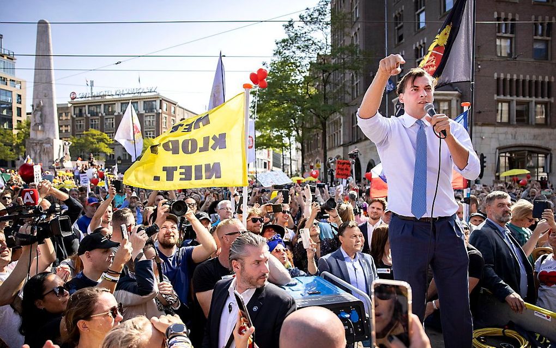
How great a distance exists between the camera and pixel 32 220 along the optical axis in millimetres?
3963

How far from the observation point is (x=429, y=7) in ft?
93.9

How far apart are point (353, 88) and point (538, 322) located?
37.4 m

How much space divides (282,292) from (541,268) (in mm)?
3627

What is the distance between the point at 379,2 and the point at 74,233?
119 ft

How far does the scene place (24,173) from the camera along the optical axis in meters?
6.58

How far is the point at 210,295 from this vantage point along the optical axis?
13.0 ft

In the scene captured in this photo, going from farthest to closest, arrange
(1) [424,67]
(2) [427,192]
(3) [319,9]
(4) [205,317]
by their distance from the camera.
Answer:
1. (3) [319,9]
2. (1) [424,67]
3. (4) [205,317]
4. (2) [427,192]

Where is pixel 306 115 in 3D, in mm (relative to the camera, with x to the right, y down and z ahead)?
(2057, -4253, 31047)

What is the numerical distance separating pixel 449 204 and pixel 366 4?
122 feet

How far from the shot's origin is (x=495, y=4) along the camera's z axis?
84.9ft

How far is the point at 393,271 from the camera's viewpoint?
2.89 meters

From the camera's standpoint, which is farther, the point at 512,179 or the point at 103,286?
the point at 512,179

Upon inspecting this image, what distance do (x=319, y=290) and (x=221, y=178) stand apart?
2.37m

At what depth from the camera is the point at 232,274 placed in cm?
409

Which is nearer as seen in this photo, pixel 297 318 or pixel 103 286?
pixel 297 318

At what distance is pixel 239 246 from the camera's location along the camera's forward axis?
10.5 ft

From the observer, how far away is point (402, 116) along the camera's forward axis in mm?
2996

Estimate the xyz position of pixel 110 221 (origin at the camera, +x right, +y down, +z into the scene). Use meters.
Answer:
(-2.63, 0.74, 6.68)

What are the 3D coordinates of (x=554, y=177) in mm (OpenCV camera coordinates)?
(17701, 192, 27172)

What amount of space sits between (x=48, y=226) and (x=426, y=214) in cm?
321

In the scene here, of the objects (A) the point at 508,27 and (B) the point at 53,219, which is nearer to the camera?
(B) the point at 53,219

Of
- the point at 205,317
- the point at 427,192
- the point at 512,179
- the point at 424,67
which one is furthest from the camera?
the point at 512,179
